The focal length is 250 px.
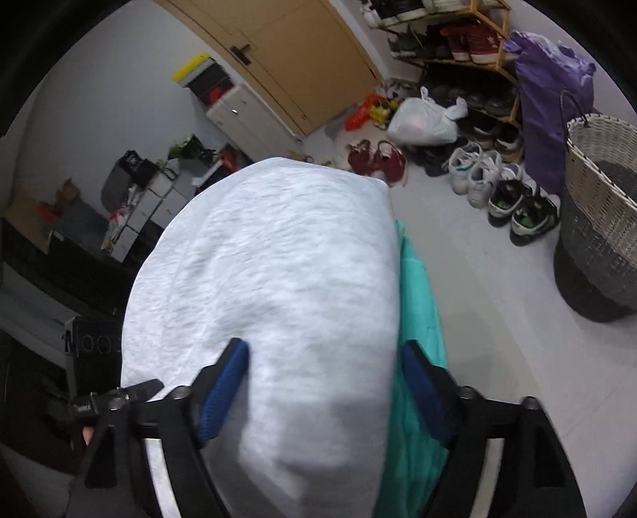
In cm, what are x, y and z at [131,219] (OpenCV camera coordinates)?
(-143.8, -41.6, 137.6)

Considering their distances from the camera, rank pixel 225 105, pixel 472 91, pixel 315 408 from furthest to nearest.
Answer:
1. pixel 225 105
2. pixel 472 91
3. pixel 315 408

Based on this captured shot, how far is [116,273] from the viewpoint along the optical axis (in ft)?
5.26

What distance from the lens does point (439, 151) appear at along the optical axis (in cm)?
82.2

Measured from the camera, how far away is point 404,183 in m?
0.94

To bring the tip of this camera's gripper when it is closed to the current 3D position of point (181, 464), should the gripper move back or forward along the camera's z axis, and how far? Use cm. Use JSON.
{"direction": "back", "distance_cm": 8.9}

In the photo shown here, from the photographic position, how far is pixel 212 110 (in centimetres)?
103.9

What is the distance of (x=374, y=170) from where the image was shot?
1005mm

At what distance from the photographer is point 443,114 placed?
0.67 m

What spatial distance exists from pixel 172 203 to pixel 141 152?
2.038 ft

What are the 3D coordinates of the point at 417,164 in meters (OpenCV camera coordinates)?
(0.400, -0.483, 0.943)

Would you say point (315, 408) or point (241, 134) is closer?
point (315, 408)

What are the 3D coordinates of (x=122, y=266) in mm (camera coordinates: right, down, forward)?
(-1752, -80, 1598)

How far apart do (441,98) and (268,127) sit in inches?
37.38

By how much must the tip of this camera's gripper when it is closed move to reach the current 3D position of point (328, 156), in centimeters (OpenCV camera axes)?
(1.7, -73.0, 119.7)

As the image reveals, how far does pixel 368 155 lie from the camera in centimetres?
99.0

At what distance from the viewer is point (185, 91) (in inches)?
46.39

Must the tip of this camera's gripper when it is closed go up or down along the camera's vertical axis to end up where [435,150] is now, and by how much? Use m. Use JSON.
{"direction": "up", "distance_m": 0.540}

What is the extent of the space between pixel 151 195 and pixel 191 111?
2.248 ft

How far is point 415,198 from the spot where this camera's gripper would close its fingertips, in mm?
888

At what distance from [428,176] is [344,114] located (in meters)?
1.08

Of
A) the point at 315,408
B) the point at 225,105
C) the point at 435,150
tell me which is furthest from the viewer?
the point at 225,105

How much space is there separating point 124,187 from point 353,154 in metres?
1.73

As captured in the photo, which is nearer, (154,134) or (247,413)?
(247,413)

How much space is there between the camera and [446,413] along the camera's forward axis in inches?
2.46

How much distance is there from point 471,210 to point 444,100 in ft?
1.50

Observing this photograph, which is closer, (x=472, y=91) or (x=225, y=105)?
(x=472, y=91)
